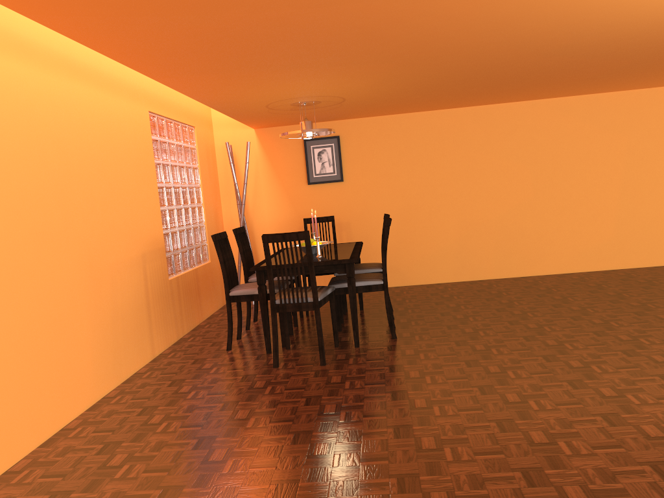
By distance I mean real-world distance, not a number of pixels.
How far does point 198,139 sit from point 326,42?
285 centimetres

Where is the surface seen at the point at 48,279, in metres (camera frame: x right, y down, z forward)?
(-1.36, 0.15, 2.75)

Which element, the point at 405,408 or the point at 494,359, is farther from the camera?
the point at 494,359

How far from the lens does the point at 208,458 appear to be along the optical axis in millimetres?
2288

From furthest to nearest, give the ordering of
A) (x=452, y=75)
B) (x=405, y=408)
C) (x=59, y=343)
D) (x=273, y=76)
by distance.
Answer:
1. (x=452, y=75)
2. (x=273, y=76)
3. (x=59, y=343)
4. (x=405, y=408)

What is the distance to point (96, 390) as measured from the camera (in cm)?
312

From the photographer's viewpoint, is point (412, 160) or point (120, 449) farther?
point (412, 160)

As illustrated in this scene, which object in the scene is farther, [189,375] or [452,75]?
[452,75]

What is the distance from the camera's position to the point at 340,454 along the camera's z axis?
2210 millimetres

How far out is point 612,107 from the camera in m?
5.51

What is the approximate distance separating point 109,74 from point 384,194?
2946mm

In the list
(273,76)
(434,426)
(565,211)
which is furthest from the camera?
(565,211)

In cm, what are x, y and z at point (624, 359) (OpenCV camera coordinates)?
(152, 58, 300)

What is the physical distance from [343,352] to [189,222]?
2023 millimetres

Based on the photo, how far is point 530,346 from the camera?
3.38 metres

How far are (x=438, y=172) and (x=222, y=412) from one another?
367 cm

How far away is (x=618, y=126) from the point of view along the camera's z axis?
18.1 feet

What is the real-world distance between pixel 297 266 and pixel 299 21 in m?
1.43

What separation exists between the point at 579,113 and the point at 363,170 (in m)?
2.14

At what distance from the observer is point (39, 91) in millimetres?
2807

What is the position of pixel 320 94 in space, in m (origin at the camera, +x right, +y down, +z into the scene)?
(-0.09, -1.12, 4.16)

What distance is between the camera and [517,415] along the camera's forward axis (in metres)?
2.42

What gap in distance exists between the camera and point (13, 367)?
244 cm
